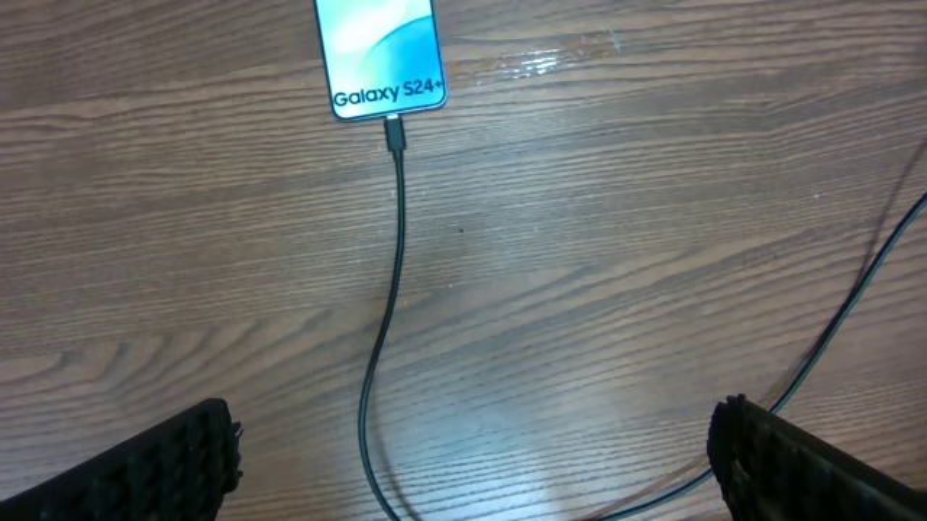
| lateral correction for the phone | Left |
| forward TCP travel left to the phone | 26.0 centimetres |
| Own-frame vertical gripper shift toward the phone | Up |
